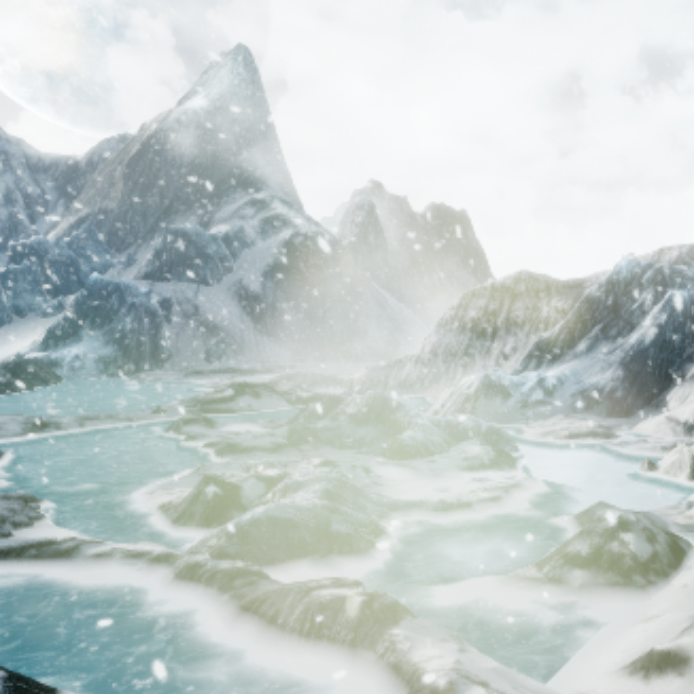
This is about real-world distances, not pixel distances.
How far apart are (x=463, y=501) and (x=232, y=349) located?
36.7 metres

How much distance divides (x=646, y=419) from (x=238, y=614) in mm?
13912

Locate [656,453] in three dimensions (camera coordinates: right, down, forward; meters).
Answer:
(6.35, 2.17, 13.18)

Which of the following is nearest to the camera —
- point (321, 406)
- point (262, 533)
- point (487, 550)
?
point (262, 533)

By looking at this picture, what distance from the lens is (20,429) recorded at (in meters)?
17.6

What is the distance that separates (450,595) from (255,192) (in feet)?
195

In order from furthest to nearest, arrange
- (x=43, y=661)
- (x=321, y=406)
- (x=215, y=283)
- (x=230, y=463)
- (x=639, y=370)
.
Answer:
(x=215, y=283) → (x=639, y=370) → (x=321, y=406) → (x=230, y=463) → (x=43, y=661)

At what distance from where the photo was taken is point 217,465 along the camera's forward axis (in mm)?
12365

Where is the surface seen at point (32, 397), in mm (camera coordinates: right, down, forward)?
(-12532, 2043, 29809)

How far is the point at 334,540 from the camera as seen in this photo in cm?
776

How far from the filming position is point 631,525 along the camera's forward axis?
6.92 meters

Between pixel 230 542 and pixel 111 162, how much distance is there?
235ft

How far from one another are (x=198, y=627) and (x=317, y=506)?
2389 millimetres

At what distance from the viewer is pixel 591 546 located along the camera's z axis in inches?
268

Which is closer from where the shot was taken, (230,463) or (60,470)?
(230,463)

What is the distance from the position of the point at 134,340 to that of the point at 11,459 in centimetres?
2828

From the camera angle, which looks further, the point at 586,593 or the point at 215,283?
the point at 215,283

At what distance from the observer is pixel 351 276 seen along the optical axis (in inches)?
2118

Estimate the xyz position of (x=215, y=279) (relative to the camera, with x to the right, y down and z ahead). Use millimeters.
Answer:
(-9164, -4934, 50700)

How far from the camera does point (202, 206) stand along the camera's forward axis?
210 ft

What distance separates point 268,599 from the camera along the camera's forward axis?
6.23m

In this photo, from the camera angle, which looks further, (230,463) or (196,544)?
(230,463)

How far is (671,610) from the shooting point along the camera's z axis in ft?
18.0
